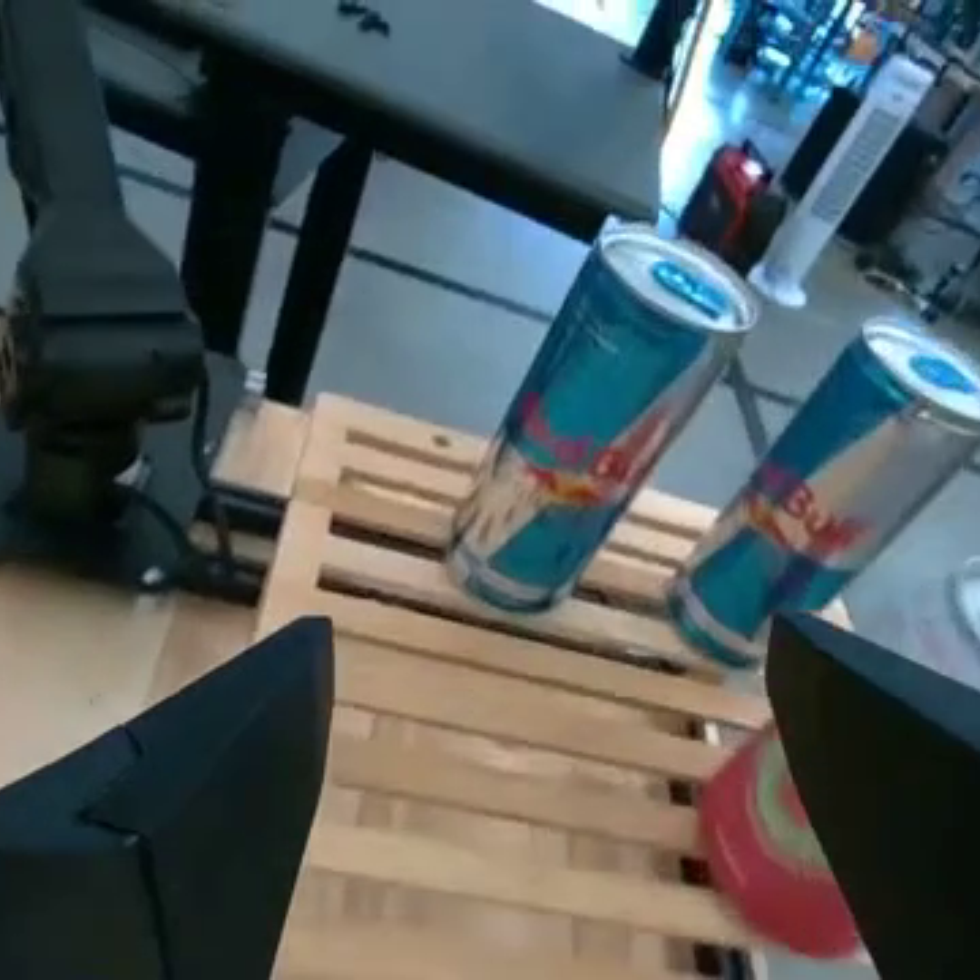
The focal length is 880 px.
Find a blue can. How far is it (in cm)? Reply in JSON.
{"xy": [657, 314], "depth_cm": 24.2}
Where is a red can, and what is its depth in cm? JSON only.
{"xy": [771, 875], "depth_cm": 25.2}
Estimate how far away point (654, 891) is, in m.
0.26
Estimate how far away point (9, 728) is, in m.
0.40
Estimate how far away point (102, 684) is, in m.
0.43
